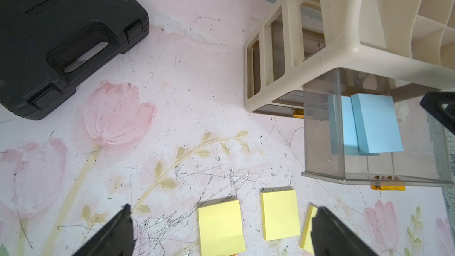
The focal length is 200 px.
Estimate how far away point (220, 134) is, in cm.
39.7
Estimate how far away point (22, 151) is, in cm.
29.2
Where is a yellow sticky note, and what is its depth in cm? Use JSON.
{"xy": [222, 242], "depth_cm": 34.1}
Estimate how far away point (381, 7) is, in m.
0.258
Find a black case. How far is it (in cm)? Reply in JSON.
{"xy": [31, 9], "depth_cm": 28.2}
